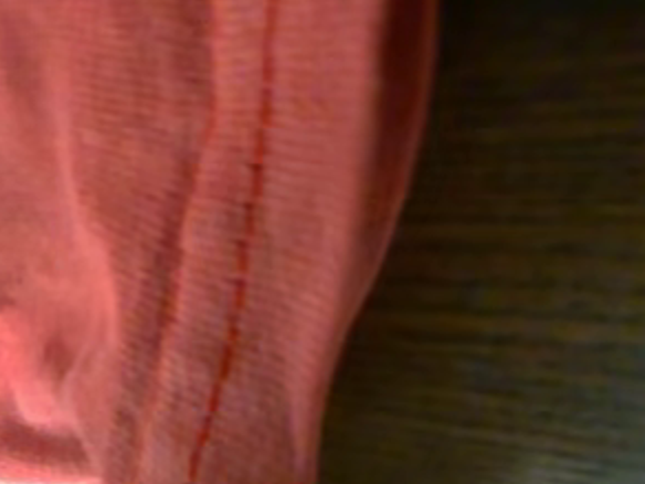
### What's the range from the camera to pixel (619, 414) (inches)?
2.9 inches

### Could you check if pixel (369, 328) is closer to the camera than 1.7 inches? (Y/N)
N

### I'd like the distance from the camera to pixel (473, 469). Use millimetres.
81 millimetres

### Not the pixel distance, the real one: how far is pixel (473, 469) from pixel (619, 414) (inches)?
0.6 inches

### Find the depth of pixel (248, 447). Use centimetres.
7.5 centimetres

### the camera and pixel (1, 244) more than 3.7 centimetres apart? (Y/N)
Y

